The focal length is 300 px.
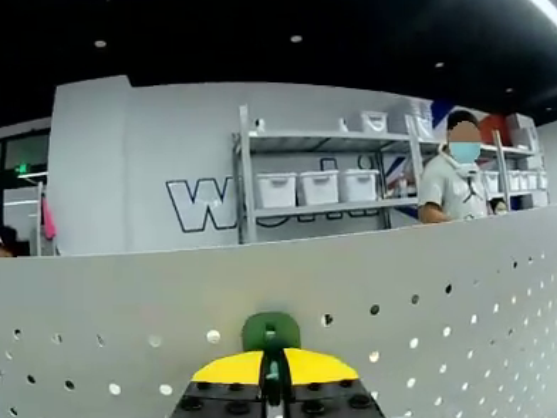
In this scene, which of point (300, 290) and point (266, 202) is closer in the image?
point (300, 290)

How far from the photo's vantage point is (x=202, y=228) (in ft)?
8.468

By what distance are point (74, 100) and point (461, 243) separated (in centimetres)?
303.5

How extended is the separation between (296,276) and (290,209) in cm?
203.4

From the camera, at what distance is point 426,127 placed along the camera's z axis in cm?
265.8

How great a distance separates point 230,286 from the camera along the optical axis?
12.3 centimetres

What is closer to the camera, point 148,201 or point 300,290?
point 300,290

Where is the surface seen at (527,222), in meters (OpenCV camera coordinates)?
(0.191, 0.010, 0.172)

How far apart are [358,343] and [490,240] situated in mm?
111

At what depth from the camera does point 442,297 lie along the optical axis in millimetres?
146

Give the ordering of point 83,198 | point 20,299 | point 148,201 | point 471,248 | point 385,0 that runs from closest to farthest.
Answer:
point 20,299, point 471,248, point 385,0, point 83,198, point 148,201

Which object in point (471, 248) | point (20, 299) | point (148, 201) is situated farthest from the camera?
point (148, 201)

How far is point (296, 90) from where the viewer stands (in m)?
2.917

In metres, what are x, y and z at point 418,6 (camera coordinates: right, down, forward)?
(1.167, -1.662, 1.867)

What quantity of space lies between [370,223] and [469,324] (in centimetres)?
300.9

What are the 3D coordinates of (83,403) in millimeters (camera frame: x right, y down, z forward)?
(-95, 96, 102)

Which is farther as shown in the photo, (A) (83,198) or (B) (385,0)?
(A) (83,198)

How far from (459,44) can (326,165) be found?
76.40 inches

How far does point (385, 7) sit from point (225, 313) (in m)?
2.614

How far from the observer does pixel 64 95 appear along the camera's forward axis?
2.163m

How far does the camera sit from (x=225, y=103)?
8.970 ft

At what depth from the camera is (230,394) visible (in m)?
0.073

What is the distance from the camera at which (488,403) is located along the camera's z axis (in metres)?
0.155
